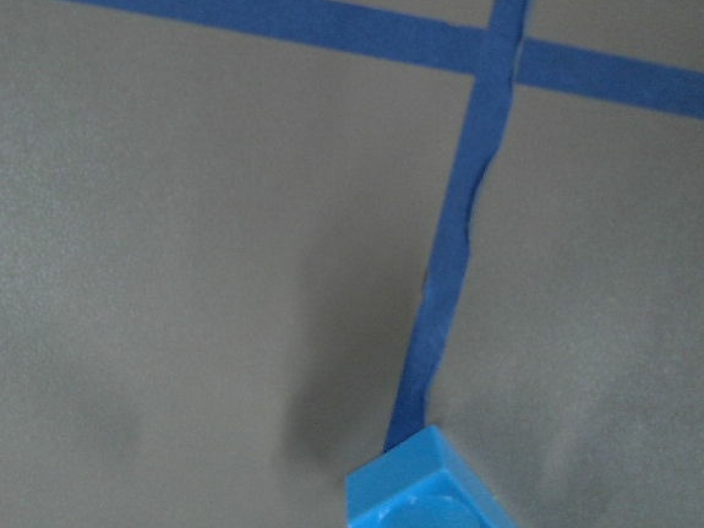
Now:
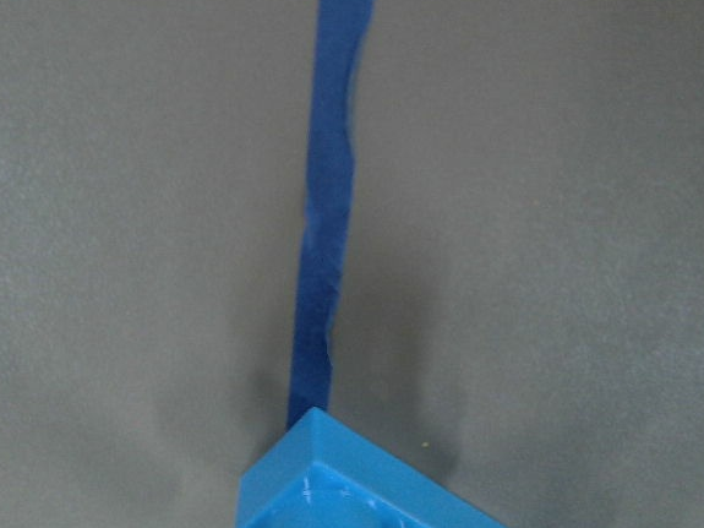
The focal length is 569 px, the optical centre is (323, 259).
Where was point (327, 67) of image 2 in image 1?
[455, 178]
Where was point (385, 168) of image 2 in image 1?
[489, 259]
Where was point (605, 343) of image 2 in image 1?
[656, 421]
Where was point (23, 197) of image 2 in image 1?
[197, 256]
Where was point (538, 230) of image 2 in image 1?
[608, 320]
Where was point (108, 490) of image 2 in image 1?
[208, 513]
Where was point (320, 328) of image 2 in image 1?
[416, 386]
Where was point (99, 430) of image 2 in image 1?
[213, 457]
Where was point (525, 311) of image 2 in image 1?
[591, 387]
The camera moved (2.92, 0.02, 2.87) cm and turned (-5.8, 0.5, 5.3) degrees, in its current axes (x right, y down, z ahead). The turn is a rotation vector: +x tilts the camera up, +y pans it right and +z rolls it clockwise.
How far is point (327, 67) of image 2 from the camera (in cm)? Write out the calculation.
Same point in image 1: (455, 178)
Lens distortion: small
With the camera's turn undone = (455, 178) rotated by (5.8, -0.5, -5.3) degrees = (442, 106)
Parallax in x = 442 - 327 = 115 px
Pixels from centre = 442 - 323 = 119 px
Depth = (focal length * move right - pixels from centre * move ahead) / parallax = (569 * 2.92 - 119 * 2.87) / 115 = (1661.48 - 341.53) / 115 = 1319.95 / 115 = 11.5 cm
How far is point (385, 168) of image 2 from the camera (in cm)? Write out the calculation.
Same point in image 1: (489, 259)
Lens distortion: small
With the camera's turn undone = (489, 259) rotated by (5.8, -0.5, -5.3) degrees = (481, 186)
Parallax in x = 481 - 385 = 96 px
Pixels from centre = 481 - 323 = 158 px
Depth = (focal length * move right - pixels from centre * move ahead) / parallax = (569 * 2.92 - 158 * 2.87) / 96 = (1661.48 - 453.46) / 96 = 1208.02 / 96 = 12.6 cm
